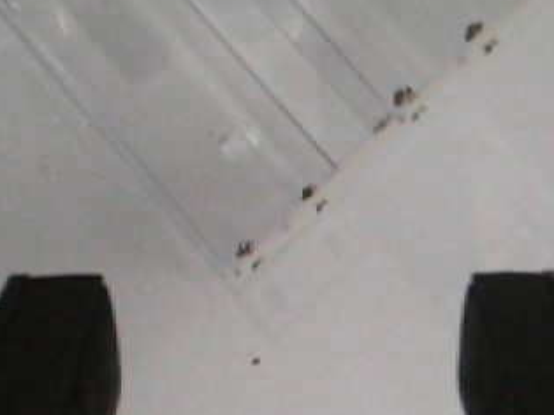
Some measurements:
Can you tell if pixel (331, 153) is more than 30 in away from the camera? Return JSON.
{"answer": false}
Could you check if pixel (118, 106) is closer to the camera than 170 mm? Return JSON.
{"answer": false}
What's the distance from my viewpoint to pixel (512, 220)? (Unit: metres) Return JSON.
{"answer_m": 0.345}
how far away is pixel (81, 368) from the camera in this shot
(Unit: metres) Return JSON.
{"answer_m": 0.099}
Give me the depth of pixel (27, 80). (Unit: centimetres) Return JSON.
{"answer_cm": 33.1}
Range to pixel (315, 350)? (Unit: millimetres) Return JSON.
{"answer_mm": 327}
